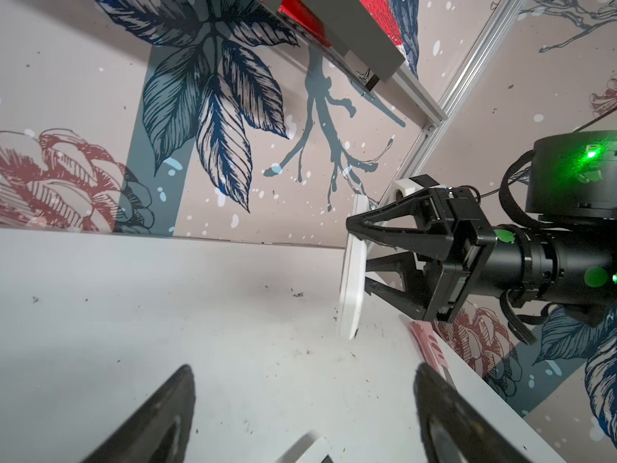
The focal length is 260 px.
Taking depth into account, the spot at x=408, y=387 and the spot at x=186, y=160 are 49 centimetres apart.
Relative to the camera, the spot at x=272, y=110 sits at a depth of 46 centimetres.
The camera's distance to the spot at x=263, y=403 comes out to 28 centimetres.
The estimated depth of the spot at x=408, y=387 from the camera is 42 centimetres.
